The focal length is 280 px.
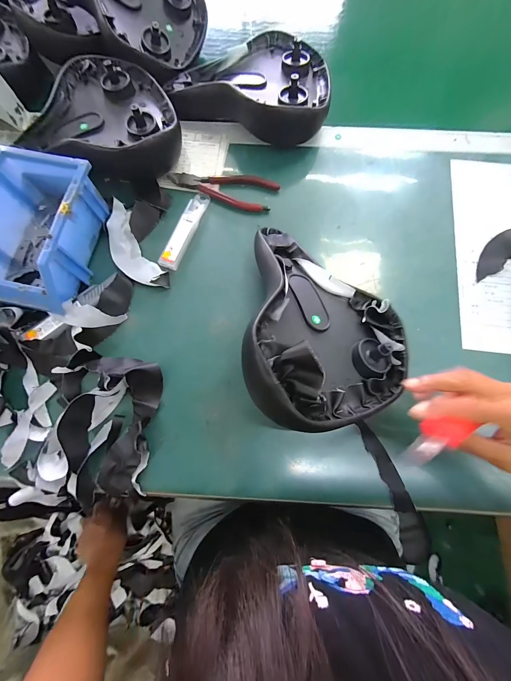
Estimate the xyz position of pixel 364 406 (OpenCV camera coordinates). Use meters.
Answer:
(0.109, 0.066, 0.279)

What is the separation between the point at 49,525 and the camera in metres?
0.597

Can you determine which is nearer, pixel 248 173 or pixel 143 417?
pixel 143 417

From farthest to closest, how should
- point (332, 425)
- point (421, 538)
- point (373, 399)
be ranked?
1. point (421, 538)
2. point (373, 399)
3. point (332, 425)

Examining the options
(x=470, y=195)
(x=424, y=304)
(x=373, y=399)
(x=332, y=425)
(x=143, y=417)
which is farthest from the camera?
(x=470, y=195)

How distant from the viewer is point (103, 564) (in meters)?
0.380

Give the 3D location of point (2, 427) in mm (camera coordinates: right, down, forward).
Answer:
(-302, 103, 333)

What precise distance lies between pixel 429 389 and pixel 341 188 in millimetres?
317

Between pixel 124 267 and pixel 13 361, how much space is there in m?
0.181

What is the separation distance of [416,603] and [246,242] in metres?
0.390

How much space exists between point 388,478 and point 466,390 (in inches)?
5.43

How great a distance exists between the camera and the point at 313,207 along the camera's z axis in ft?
1.345

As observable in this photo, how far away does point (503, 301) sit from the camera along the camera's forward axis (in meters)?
0.377

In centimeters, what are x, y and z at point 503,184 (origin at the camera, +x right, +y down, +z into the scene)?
(37.1, -23.4, 41.8)

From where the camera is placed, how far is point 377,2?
1.258 metres

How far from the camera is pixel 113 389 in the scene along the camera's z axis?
0.321 metres

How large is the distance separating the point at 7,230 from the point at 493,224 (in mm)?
671

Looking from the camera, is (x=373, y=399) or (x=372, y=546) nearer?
(x=373, y=399)

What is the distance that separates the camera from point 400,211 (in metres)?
0.406

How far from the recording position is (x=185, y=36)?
1.494 ft

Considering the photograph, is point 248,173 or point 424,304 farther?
point 248,173

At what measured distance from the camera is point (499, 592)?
0.933 metres

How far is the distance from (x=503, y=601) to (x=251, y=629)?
1.332m
